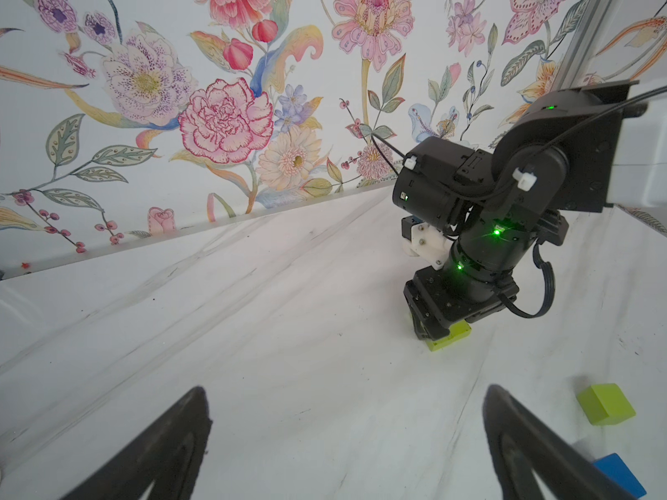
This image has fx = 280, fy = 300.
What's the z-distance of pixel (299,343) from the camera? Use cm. 38.1 centimetres
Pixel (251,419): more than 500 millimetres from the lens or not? no
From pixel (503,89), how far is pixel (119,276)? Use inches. 33.6 inches
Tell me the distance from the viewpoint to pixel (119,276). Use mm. 474 millimetres
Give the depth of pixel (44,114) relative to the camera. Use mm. 407 millimetres
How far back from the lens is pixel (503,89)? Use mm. 627 millimetres
